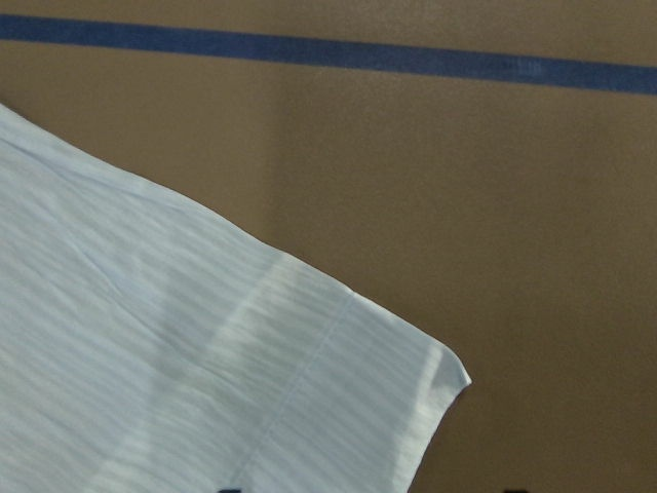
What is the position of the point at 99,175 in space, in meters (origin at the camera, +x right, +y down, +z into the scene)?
(-0.084, -0.025, 0.172)

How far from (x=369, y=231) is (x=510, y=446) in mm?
85

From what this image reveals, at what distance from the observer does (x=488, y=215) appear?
0.164m

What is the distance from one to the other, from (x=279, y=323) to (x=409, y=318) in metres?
0.044

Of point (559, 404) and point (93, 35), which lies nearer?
point (559, 404)

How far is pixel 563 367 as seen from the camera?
0.519 ft

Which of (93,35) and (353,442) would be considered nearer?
(353,442)

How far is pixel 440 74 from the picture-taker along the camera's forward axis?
0.556 feet

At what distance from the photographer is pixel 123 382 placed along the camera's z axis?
0.164m

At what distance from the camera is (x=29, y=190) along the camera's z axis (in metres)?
0.172

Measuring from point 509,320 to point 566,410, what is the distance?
34mm

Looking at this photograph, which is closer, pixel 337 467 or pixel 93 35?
pixel 337 467

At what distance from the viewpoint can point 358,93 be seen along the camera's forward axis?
0.559 ft

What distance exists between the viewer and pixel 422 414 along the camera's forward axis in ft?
0.517

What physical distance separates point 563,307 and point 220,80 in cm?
14.4

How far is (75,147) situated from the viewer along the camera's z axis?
6.84 inches

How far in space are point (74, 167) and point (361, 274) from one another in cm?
11.1

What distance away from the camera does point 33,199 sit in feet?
0.564

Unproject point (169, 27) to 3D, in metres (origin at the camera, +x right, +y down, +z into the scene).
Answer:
(-0.060, -0.081, 0.177)

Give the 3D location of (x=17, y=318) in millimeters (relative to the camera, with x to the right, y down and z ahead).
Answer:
(-111, 26, 168)

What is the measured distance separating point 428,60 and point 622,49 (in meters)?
0.068
